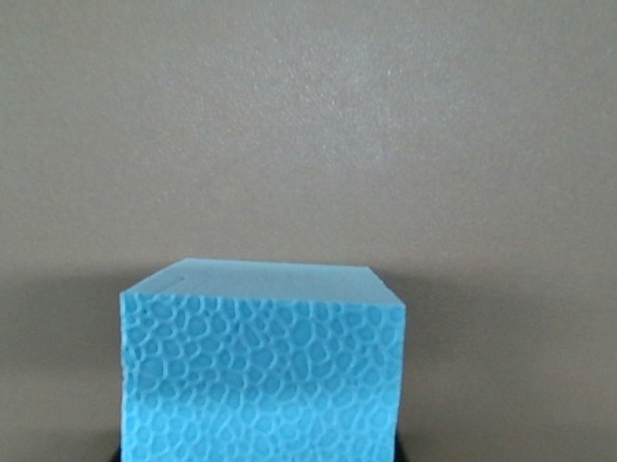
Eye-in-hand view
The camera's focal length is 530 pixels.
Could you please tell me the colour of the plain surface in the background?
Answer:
The background surface is a greyish beige.
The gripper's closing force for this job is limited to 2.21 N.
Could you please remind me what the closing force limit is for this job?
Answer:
The closing force limit is 2.21 N.
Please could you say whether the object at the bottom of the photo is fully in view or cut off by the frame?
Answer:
It is cut off by the bottom edge of the frame.
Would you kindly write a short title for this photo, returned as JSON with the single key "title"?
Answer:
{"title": "Textured Block Against a Plain Surface"}
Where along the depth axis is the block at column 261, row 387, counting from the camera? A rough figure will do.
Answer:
Roughly 12 cm from the viewpoint.
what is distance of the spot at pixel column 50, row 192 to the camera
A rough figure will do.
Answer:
I'd estimate 16 cm.
